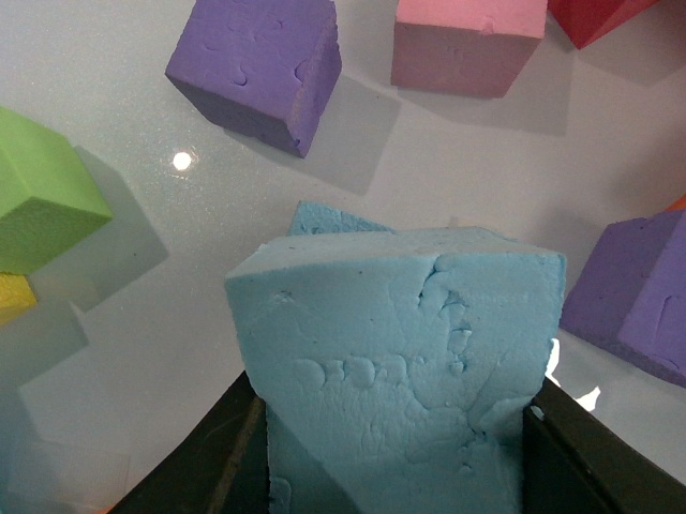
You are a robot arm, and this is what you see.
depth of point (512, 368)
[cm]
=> 7.6
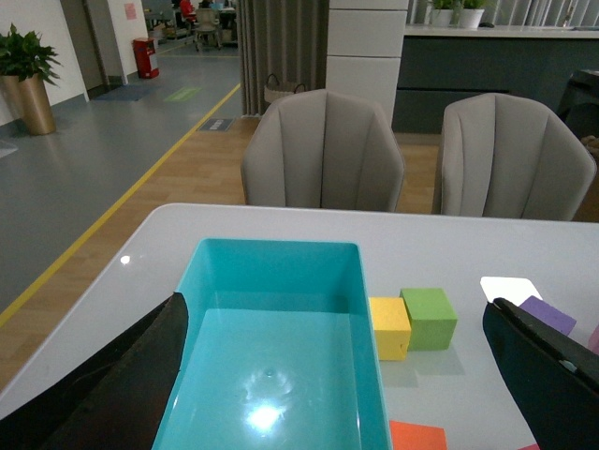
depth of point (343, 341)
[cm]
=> 52.9
